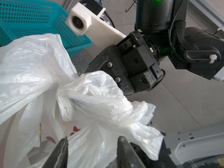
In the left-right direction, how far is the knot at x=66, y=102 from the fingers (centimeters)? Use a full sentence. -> Compared with the fingertips, the knot at x=66, y=102 sits off to the side by 2.6 centimeters left.
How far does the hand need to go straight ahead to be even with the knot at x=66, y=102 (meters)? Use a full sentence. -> The remaining forward travel before the fingers are even with the knot at x=66, y=102 is 0.038 meters.
